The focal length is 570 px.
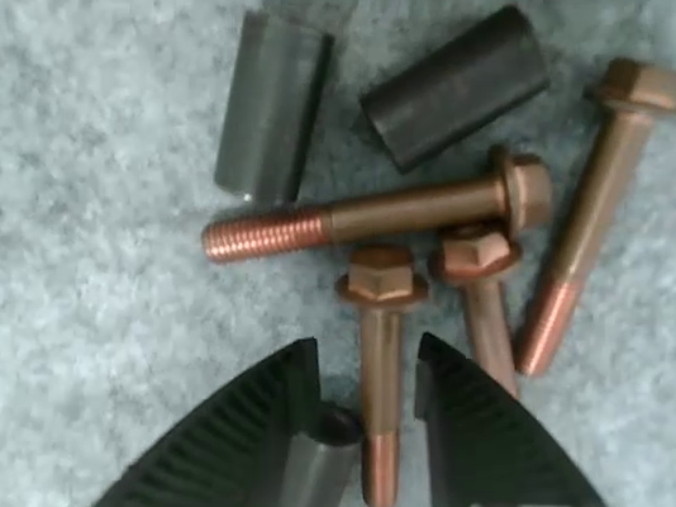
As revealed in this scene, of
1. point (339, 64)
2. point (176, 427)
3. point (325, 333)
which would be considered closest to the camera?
point (176, 427)

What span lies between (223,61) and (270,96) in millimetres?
20

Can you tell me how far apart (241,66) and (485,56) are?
4.6 centimetres

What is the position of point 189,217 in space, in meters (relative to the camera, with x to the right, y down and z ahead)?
(-0.034, -0.008, 0.132)

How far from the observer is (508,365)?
0.451ft

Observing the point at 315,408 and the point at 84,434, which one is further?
the point at 84,434

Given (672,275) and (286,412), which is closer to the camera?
(286,412)

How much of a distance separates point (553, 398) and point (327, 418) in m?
0.061

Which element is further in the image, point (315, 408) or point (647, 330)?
point (647, 330)

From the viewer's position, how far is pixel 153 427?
0.152 m

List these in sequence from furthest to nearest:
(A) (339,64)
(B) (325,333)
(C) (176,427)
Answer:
(B) (325,333), (A) (339,64), (C) (176,427)

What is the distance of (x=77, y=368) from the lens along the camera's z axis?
5.70 inches

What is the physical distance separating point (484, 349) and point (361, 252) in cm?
3.8

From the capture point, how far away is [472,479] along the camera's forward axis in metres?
0.085

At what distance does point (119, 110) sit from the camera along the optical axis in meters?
0.124

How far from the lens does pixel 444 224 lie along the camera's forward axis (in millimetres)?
124

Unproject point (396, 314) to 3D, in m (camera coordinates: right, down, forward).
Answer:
(0.014, 0.014, 0.130)

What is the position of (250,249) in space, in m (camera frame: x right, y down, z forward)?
(-0.019, -0.001, 0.126)

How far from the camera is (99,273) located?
5.36 inches

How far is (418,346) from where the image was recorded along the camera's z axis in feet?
0.477

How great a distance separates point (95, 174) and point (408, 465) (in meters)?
0.110

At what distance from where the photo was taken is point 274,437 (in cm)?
10.3
